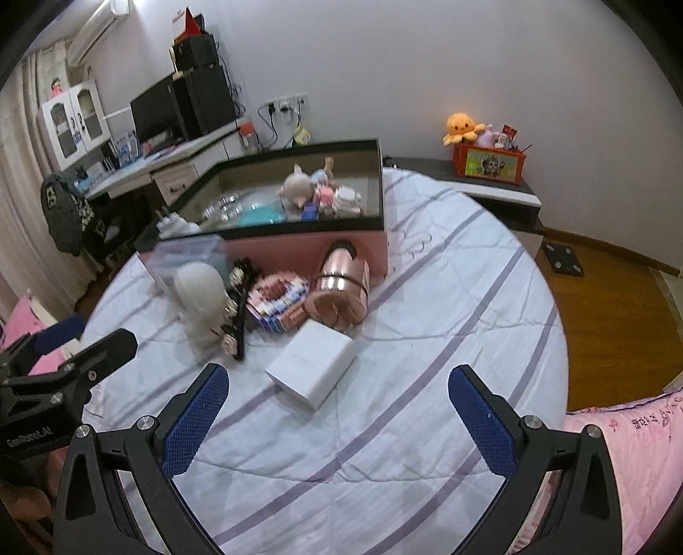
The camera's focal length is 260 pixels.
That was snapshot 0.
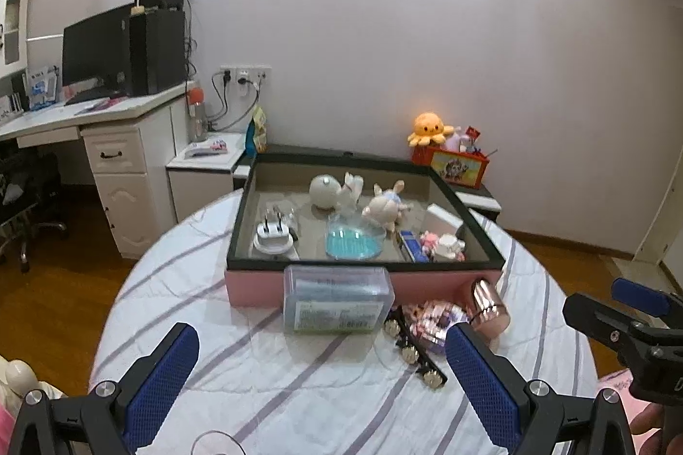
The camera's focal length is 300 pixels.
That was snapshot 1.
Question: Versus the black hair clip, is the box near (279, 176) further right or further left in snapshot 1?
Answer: Left.

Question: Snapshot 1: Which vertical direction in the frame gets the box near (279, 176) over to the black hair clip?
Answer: Down.

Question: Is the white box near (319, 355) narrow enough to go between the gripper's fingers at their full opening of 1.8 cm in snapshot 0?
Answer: No.

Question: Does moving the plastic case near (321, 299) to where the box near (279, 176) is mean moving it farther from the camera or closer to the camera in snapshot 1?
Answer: Farther.

